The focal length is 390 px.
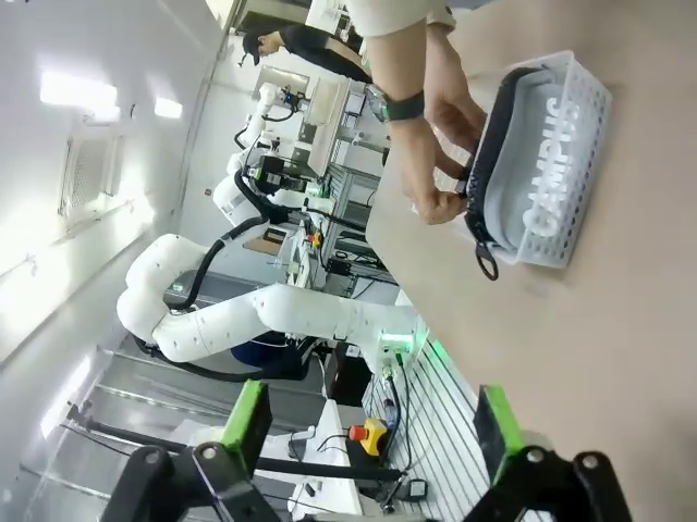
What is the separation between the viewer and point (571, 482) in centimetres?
8.0

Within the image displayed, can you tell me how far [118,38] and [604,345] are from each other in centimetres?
327.0

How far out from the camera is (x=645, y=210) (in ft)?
0.884

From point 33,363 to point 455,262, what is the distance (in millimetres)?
2847

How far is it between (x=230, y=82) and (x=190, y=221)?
1890 mm

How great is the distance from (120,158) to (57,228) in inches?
37.57

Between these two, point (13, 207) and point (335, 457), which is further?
point (13, 207)

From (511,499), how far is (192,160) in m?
5.154

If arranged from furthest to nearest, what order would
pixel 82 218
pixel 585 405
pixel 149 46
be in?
pixel 149 46 → pixel 82 218 → pixel 585 405

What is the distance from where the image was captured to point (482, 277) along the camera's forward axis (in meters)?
0.507

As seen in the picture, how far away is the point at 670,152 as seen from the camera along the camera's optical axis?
0.243 metres

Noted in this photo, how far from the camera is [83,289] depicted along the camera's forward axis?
270.6 centimetres

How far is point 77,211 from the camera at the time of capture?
236.5cm

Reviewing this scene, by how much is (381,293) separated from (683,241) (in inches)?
109.63

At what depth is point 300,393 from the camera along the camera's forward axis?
371.0 cm

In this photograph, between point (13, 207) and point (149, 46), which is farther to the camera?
point (149, 46)

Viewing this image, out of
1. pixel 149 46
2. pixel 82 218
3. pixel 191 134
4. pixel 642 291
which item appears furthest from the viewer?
pixel 191 134

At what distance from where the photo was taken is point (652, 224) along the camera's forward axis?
26.0cm

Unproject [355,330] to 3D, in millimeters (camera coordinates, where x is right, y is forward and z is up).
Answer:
(18, 950, -148)

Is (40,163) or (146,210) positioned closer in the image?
(40,163)

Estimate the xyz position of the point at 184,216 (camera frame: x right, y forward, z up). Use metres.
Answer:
(-2.074, 4.671, 0.663)

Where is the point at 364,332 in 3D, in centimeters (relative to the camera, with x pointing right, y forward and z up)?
(3.9, 95.5, -15.5)

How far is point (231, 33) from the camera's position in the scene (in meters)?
4.473
